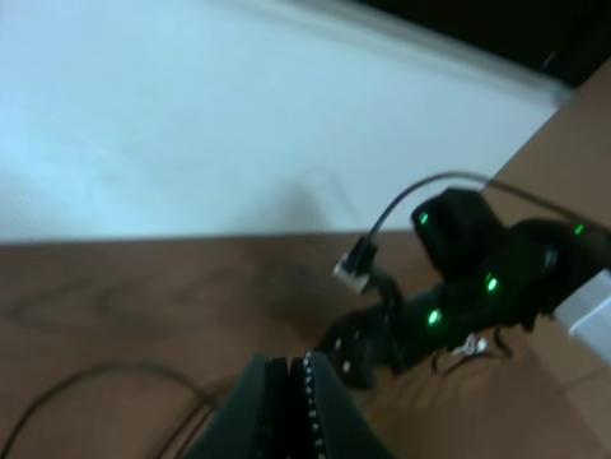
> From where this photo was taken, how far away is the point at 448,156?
78.9 centimeters.
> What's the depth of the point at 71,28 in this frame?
35.4 centimeters.
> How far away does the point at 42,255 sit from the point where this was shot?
51.3 centimeters.
